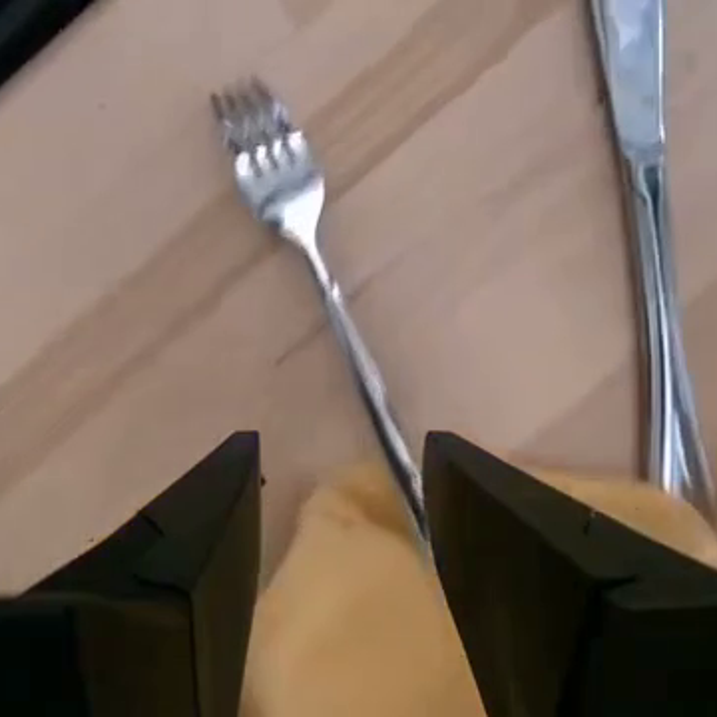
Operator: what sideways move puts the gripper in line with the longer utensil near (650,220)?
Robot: 10.0cm to the right
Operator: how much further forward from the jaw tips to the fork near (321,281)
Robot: 10.2cm
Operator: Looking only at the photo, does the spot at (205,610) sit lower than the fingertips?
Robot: yes
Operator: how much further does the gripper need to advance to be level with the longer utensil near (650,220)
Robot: 10.2cm
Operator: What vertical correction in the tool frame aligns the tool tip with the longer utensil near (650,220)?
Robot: 2.7cm up
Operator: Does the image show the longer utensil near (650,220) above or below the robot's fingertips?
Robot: above
